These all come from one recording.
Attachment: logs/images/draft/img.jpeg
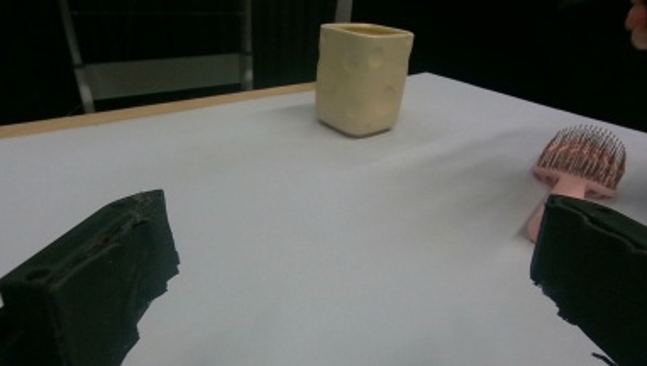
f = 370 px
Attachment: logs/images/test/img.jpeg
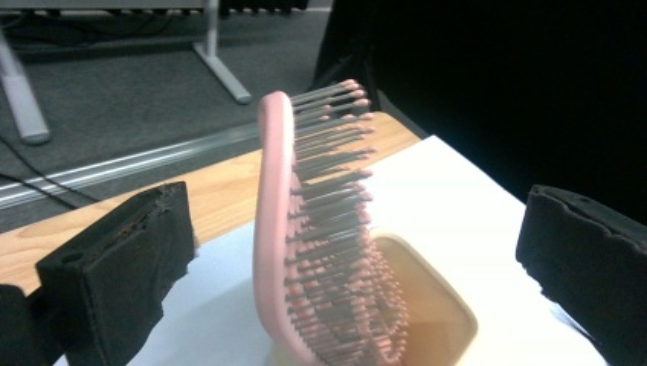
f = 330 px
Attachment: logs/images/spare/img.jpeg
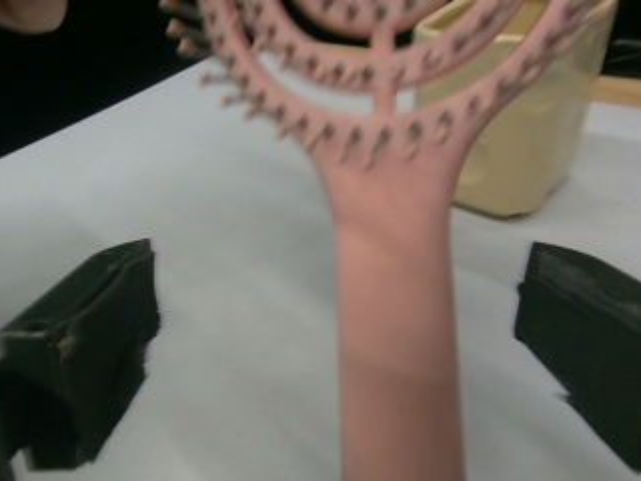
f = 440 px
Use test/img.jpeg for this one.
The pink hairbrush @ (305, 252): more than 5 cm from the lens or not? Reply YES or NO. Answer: YES
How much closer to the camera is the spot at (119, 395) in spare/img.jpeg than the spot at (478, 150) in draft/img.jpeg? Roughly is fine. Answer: 34 cm
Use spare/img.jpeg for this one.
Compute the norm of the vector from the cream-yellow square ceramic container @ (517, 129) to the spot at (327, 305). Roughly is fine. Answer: roughly 14 cm
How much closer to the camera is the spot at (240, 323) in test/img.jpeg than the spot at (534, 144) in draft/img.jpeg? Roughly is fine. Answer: 21 cm
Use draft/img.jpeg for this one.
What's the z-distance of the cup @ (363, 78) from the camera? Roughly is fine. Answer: roughly 38 cm
